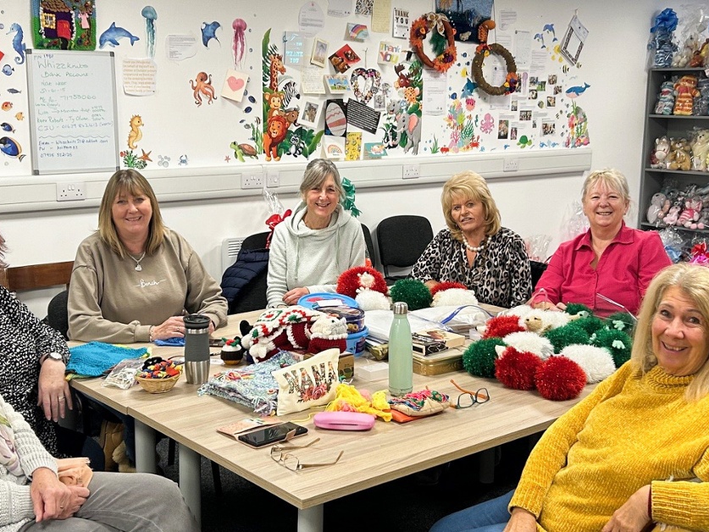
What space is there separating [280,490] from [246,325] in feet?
3.81

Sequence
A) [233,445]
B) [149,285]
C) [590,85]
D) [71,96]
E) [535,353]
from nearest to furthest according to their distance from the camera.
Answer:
[233,445] → [535,353] → [149,285] → [71,96] → [590,85]

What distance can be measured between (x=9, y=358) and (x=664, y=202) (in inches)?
199

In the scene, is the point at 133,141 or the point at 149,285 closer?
the point at 149,285

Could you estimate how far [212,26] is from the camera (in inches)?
170

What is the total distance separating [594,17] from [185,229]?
3.01 meters

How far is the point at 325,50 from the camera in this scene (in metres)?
4.74

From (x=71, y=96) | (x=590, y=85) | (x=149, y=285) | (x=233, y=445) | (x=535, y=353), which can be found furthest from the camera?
(x=590, y=85)

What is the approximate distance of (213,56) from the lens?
172 inches

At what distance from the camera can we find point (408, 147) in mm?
5168

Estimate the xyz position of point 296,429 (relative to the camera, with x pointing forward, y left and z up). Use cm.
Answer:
(216, 13, -37)

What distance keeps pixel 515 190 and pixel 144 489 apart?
13.2 feet

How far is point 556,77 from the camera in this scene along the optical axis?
5.78m

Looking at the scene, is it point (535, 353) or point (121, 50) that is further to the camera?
point (121, 50)

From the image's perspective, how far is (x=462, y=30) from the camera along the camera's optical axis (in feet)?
17.1

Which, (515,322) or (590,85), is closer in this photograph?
(515,322)

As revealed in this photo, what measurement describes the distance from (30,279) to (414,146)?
2.21 metres

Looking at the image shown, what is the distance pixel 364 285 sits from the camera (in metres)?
3.39

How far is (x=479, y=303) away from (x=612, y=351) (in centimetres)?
100

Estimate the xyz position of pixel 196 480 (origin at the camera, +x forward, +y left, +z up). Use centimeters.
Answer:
(231, 39, -53)

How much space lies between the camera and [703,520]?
1.72 meters

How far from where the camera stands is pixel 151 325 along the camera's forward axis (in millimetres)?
3206

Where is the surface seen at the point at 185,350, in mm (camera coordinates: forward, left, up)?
(2541, 457, -227)
